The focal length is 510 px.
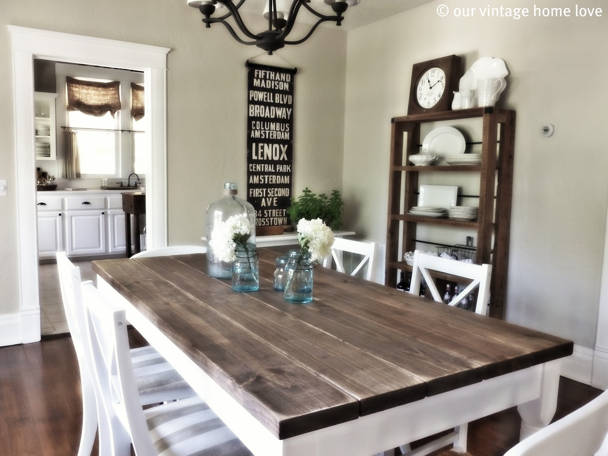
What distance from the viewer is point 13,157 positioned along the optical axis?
333 cm

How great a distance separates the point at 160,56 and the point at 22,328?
211 centimetres

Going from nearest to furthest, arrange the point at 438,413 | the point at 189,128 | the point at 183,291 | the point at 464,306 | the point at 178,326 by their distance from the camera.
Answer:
the point at 438,413 < the point at 178,326 < the point at 183,291 < the point at 464,306 < the point at 189,128

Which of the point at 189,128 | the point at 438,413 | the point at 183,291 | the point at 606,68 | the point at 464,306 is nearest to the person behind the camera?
the point at 438,413

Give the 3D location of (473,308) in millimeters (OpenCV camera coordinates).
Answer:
(1099, 522, 3340)

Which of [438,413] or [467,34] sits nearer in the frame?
[438,413]

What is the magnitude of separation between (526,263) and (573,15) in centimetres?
146

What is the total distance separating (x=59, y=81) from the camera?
6723 mm

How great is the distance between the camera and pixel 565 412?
8.33ft

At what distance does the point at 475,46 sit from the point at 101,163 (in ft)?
17.6

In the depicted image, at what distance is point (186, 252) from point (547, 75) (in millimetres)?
2323

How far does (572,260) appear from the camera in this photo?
2.96 meters

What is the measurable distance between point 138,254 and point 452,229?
7.08 feet

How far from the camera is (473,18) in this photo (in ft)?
11.3

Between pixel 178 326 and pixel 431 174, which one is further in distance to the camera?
pixel 431 174

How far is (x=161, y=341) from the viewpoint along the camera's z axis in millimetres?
1578

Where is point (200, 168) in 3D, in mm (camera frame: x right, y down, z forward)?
(-807, -459, 3994)

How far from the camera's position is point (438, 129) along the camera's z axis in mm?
3637

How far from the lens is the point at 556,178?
3004 mm

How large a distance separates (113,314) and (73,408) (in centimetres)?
164

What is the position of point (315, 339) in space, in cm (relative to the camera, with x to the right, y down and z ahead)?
(3, 29, 136)

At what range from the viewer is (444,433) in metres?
2.28

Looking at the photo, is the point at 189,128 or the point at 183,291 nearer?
the point at 183,291
